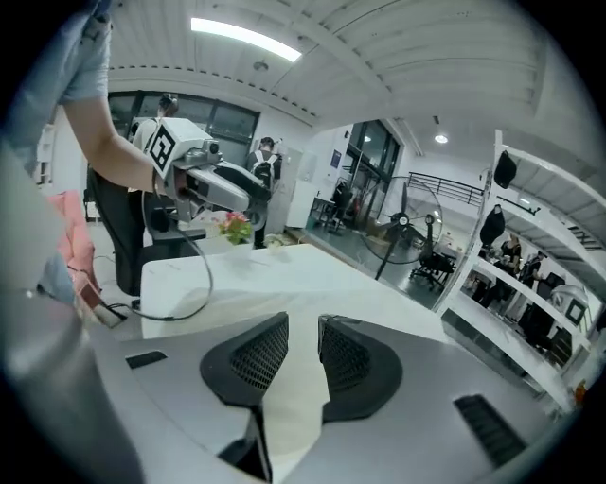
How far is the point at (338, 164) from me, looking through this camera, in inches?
About 140 in.

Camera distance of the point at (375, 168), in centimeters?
About 470 cm.

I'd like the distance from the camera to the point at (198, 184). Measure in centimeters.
About 16 cm.

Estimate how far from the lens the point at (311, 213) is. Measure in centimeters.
About 360 cm.

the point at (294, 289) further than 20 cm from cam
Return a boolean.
True

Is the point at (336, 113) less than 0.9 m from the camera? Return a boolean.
False

